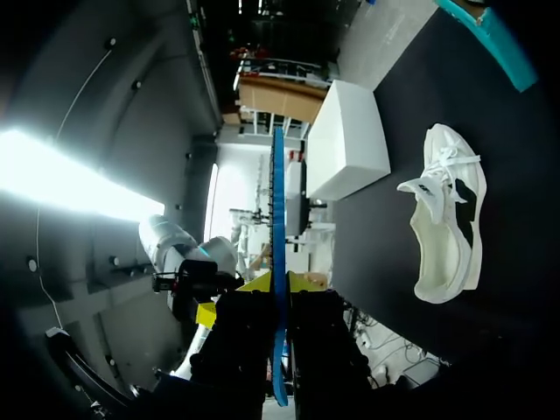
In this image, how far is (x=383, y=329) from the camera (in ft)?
3.79

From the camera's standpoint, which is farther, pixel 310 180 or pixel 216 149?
pixel 216 149

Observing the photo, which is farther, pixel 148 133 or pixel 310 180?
pixel 148 133

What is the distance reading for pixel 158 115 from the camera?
2.51m

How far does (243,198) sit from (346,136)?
4441 mm

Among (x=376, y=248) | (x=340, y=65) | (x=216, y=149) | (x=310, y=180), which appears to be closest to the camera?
(x=376, y=248)

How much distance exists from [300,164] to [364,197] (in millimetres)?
1210

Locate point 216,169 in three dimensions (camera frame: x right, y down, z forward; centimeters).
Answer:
(-178.8, -102.5, 483.4)

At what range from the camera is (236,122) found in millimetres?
4720

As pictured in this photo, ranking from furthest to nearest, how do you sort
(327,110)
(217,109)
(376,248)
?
(217,109) > (327,110) > (376,248)

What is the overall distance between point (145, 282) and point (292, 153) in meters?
4.64

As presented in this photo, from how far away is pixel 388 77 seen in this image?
377mm

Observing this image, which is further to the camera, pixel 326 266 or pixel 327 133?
pixel 326 266

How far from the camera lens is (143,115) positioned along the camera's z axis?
2.10 m

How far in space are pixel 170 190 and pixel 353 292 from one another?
4156 millimetres

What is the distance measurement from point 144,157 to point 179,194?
1.76 metres

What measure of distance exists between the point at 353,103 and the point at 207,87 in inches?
169.35

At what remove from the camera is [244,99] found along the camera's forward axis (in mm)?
3114

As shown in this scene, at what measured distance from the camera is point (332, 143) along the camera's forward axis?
49.7 centimetres

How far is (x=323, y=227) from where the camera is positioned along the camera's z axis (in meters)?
1.72

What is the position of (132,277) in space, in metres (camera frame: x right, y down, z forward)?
(-2.303, 1.105, 2.017)

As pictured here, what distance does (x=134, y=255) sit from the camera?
2.35 meters

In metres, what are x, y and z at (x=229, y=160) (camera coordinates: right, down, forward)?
(-1.425, -1.265, 4.873)
